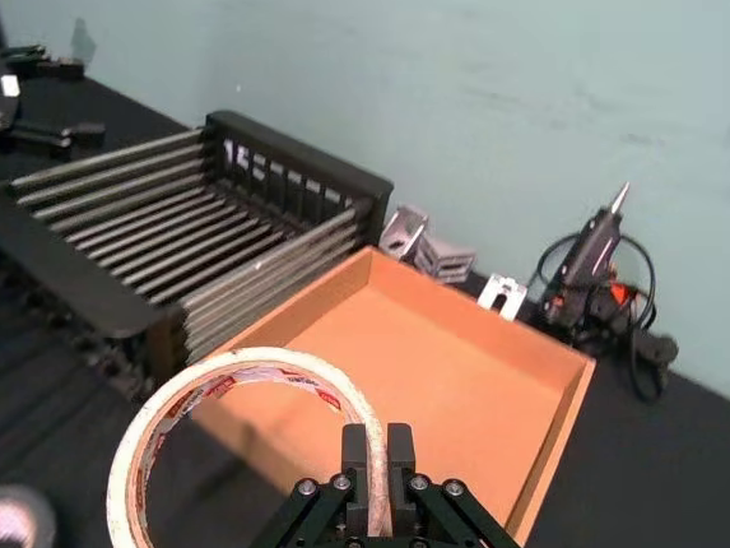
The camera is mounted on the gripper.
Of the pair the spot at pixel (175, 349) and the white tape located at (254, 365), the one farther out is the spot at pixel (175, 349).
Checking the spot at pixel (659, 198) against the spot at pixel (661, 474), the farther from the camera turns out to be the spot at pixel (659, 198).
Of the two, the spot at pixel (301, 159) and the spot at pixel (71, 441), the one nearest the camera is the spot at pixel (71, 441).
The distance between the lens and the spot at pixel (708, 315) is 40.5 cm.
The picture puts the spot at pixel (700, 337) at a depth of 41.6 cm.
